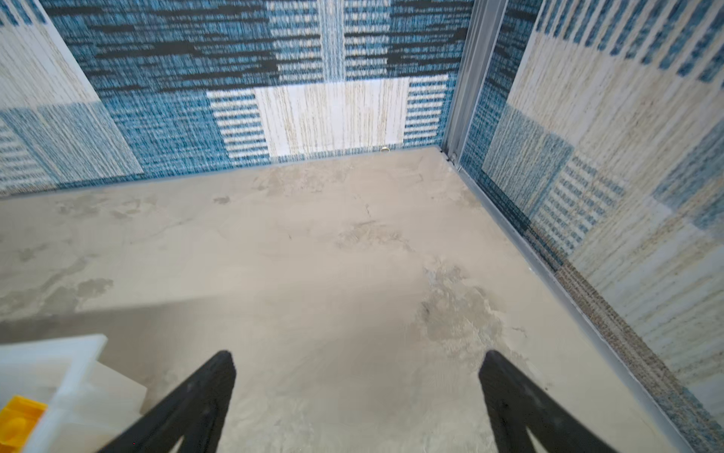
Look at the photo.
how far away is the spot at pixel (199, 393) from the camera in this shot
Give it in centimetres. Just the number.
7.5

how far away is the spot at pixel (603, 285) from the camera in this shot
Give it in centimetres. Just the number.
28.2

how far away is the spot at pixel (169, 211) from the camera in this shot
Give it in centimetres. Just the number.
35.8

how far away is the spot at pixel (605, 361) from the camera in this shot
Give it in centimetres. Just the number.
23.5

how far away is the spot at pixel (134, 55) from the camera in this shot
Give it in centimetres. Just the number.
33.4

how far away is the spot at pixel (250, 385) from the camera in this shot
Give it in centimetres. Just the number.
21.5

